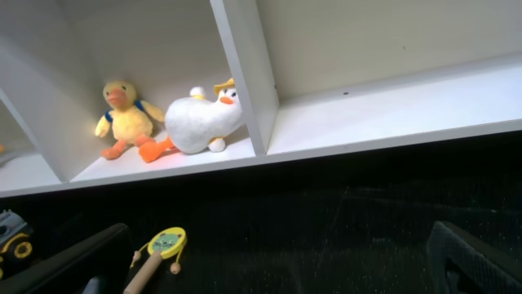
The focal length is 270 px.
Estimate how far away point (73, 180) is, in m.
0.405
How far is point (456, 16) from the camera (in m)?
0.393
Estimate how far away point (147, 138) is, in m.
0.441
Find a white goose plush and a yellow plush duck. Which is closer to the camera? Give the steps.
White goose plush: at (201, 121), depth ≈ 34.3 cm
Yellow plush duck: at (127, 117), depth ≈ 45.0 cm
Comparison: 34.3 < 45.0
Closer: white goose plush
